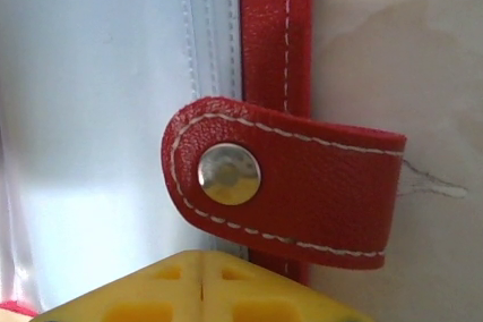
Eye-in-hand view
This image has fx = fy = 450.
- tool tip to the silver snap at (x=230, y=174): 0.036 m
